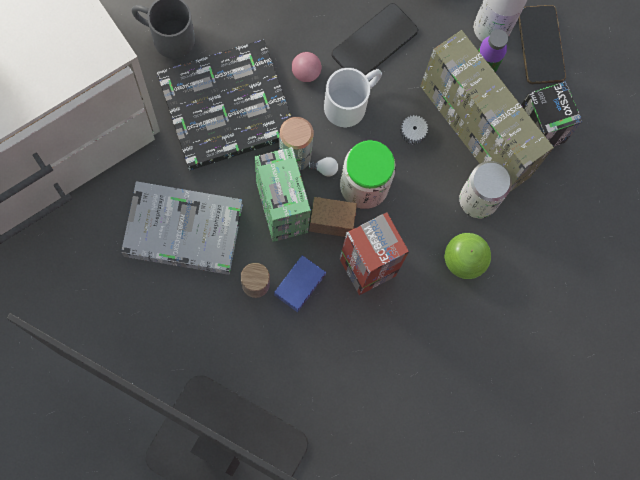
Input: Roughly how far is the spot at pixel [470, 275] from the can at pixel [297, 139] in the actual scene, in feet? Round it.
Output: 1
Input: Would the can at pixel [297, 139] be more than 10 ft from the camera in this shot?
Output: no
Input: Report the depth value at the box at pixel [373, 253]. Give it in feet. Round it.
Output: 6
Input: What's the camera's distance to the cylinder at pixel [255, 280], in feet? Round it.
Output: 6
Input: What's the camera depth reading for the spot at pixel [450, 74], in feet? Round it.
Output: 6
